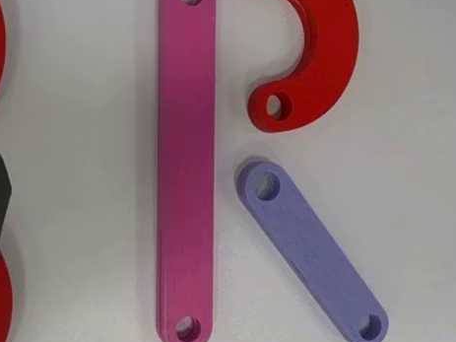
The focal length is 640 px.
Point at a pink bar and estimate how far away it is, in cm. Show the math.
Location: (188, 15)
Opposite edges: (158, 159), (213, 159)
Apparent span = 213 - 158 = 55 px
Physical span: about 1.9 cm
Depth = focal length * physical span / apparent span = 640 * 1.9 / 55 = 22.1 cm
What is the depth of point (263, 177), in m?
0.228
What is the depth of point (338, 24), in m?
0.231
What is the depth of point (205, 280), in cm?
21.8
